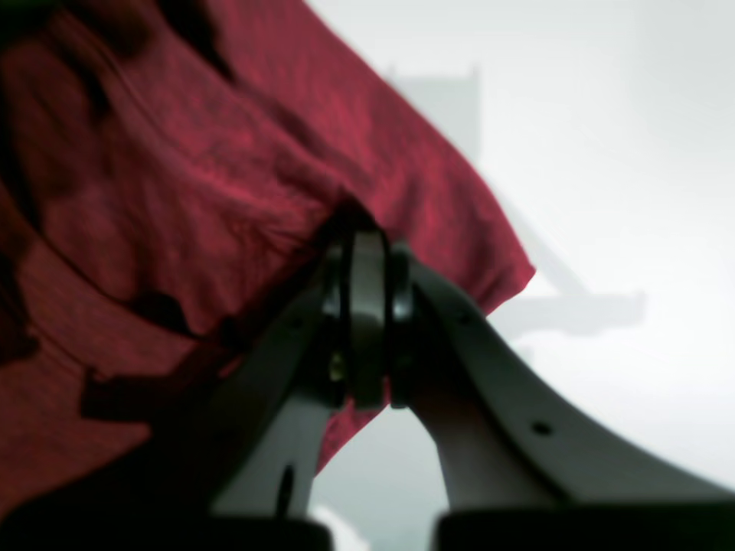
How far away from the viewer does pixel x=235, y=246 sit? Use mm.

It's roughly 130 millimeters from the lens.

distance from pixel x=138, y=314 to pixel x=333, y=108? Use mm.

Best guess: 88 millimeters.

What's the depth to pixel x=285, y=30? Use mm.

126 millimeters from the camera.

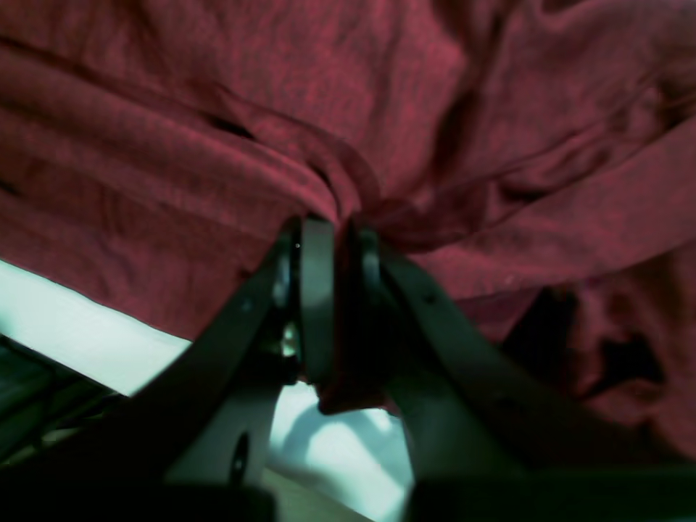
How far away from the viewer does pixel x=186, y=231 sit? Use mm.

It's roughly 147 millimeters from the lens.

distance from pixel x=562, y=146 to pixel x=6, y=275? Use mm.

Best guess: 242 millimeters.

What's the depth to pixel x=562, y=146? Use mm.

126 millimeters from the camera.

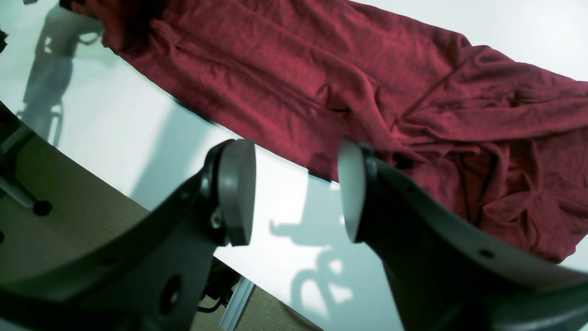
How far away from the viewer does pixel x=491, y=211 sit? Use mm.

It's roughly 218 millimeters from the lens.

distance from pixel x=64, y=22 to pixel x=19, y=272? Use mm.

Best guess: 1560 millimeters.

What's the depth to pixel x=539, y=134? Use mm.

215 millimeters from the camera.

